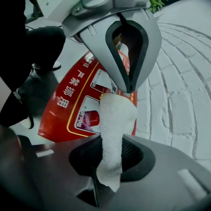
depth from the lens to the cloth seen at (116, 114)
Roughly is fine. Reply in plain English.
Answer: Somewhere near 9 centimeters.
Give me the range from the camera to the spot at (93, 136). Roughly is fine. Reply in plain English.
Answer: 9 centimeters or so.
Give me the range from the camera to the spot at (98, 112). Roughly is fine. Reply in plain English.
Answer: About 12 centimeters.
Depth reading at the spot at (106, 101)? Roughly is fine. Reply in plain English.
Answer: I'd estimate 10 centimeters.
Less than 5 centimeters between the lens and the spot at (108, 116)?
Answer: no
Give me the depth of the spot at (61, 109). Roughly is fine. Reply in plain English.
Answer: 9 centimeters or so.
